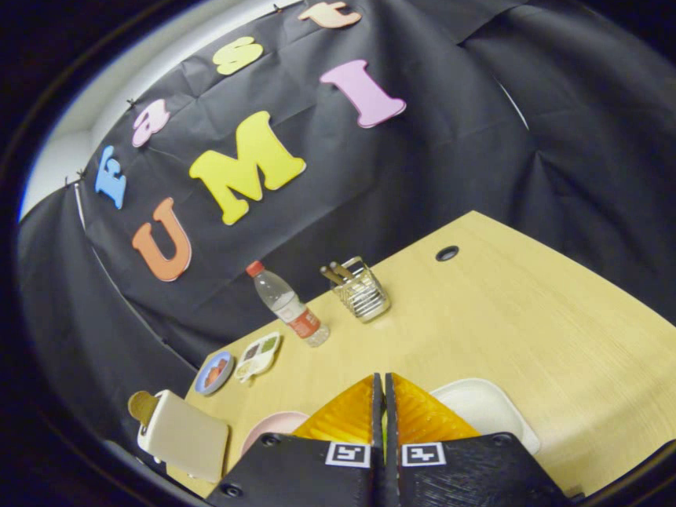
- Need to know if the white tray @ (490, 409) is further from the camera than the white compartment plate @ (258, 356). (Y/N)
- N
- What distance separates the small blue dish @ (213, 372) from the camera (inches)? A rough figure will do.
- 27 inches, roughly.
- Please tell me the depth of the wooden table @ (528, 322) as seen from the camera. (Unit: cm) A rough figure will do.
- The camera is 24 centimetres from the wooden table @ (528, 322).
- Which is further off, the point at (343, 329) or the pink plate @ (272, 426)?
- The farther one is the point at (343, 329).
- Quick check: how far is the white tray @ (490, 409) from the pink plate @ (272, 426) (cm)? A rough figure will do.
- The distance is about 34 centimetres.
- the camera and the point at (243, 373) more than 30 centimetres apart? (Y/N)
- Y
